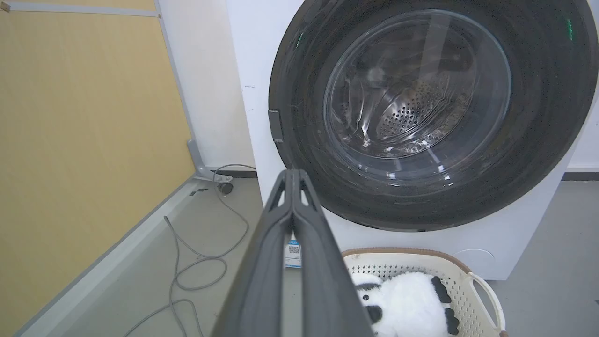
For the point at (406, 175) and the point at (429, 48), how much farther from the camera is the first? 4 in.
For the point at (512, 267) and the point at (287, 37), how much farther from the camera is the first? 7 in.
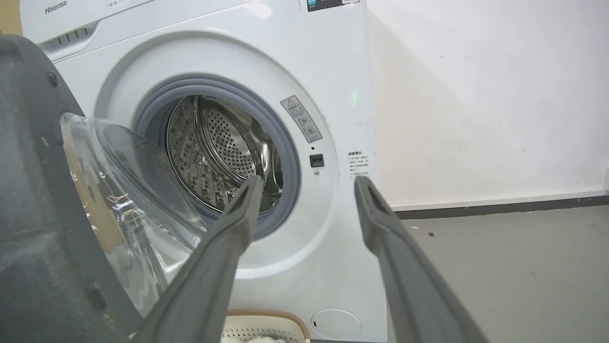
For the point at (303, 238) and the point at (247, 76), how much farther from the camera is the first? 4 in.
